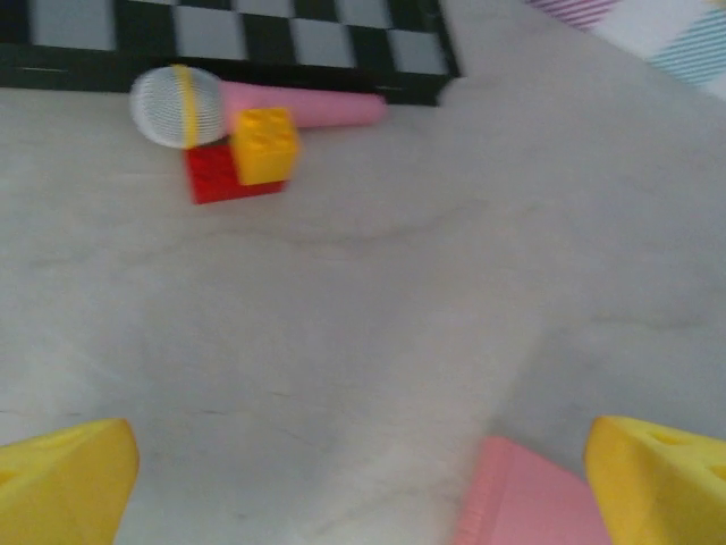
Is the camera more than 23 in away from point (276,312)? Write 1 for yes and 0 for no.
0
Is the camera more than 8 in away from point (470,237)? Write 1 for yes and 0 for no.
1
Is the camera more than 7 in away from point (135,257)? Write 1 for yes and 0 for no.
1
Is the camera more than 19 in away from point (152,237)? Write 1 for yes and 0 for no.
0
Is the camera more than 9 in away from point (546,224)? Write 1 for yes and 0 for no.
1
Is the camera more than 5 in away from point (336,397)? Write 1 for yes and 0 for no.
1
